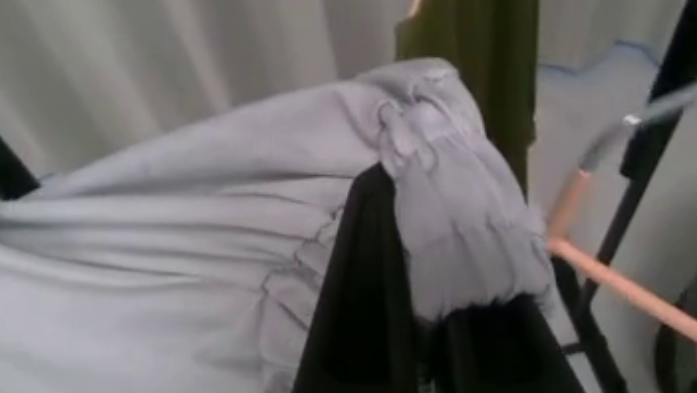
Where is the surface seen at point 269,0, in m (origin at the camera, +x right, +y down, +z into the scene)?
(-0.155, -0.386, 1.268)

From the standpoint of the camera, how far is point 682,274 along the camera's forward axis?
4.186ft

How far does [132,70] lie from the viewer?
1334 mm

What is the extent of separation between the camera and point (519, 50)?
0.605 m

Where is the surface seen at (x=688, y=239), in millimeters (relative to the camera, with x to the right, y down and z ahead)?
(705, 89, 1320)

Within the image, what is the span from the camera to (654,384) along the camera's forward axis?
45.92 inches

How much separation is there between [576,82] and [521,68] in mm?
1059

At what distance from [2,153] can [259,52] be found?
801mm

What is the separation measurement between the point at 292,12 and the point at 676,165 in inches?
35.51

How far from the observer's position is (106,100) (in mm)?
1419

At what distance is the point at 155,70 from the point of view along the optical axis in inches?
53.23

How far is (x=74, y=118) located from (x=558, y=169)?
1083mm

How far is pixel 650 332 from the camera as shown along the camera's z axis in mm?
1219

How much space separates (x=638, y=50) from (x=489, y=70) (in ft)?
3.859

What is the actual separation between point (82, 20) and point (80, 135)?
31.9 cm

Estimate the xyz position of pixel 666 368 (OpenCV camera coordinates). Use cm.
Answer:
(55.5, 30.0, 110.9)

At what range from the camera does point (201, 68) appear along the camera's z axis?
1.372m

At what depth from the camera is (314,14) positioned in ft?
4.282
